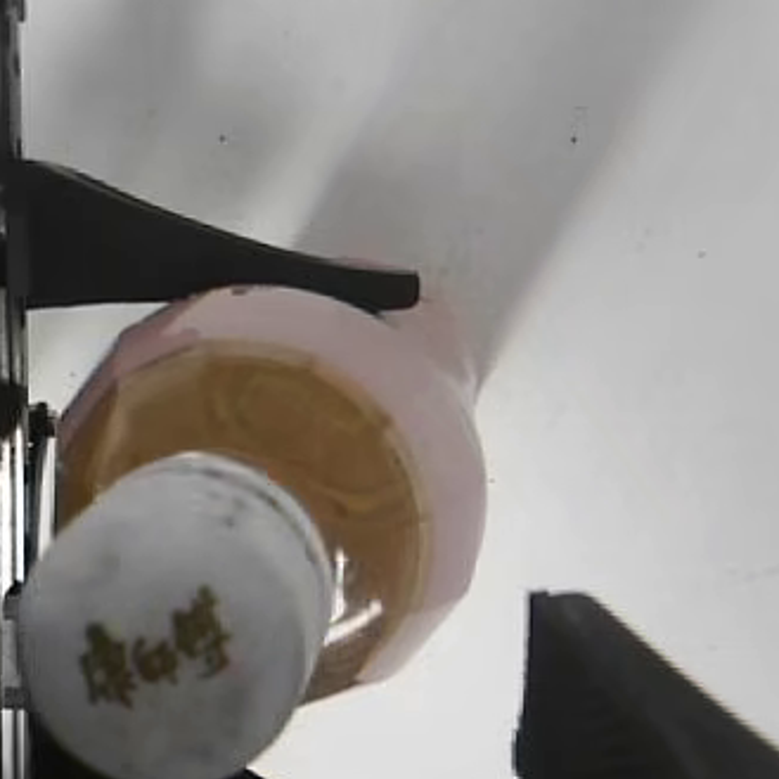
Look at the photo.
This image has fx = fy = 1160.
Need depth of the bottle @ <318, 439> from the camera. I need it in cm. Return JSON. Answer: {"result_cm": 14.6}
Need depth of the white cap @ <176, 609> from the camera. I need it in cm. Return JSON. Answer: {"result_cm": 10.9}
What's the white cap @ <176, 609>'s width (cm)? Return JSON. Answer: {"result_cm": 3.3}
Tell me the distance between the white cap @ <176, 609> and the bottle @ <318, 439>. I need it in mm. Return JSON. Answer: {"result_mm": 43}
